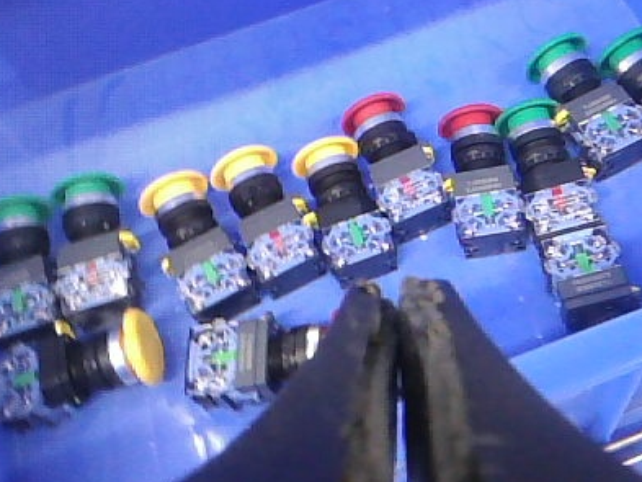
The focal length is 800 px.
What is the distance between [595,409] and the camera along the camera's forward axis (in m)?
0.299

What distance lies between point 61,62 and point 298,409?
455 millimetres

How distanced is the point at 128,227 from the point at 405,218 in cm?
15.8

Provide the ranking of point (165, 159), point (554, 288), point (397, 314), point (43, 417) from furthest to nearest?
1. point (165, 159)
2. point (43, 417)
3. point (554, 288)
4. point (397, 314)

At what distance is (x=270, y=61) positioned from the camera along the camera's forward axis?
1.629ft

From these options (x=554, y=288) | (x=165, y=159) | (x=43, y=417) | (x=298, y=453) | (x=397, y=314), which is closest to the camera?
(x=298, y=453)

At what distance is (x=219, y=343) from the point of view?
397 mm

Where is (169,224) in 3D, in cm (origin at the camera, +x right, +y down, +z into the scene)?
(-7.9, -0.9, 43.3)

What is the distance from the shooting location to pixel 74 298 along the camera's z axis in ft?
1.379

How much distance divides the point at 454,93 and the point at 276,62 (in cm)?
11.4

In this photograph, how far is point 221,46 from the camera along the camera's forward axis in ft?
1.663

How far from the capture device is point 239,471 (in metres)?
0.069

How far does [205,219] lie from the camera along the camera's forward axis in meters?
0.431

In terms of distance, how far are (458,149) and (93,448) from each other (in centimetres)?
23.3

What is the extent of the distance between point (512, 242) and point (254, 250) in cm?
13.2

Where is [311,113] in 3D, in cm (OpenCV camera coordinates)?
(-0.6, -7.6, 47.6)

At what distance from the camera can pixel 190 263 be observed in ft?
1.375

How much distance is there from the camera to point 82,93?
1.673 feet

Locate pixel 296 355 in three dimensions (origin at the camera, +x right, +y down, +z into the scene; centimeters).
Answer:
(-1.1, 5.3, 38.7)

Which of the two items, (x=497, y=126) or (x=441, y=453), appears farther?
(x=497, y=126)

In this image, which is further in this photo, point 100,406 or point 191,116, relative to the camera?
point 191,116

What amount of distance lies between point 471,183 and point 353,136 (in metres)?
0.078
